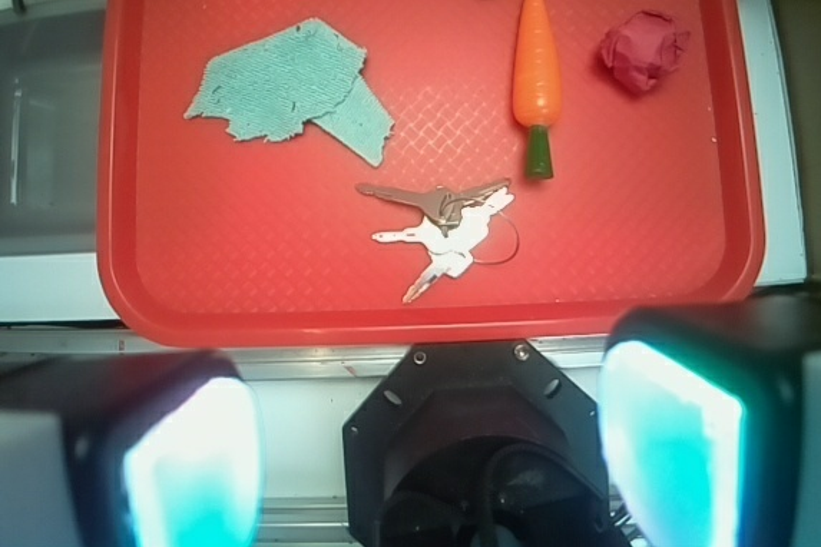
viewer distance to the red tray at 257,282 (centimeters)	28.4
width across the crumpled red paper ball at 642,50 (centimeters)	4.6
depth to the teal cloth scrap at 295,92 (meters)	0.286
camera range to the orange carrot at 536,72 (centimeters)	27.4
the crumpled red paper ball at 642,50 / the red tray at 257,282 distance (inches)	10.4
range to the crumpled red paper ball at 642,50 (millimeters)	267
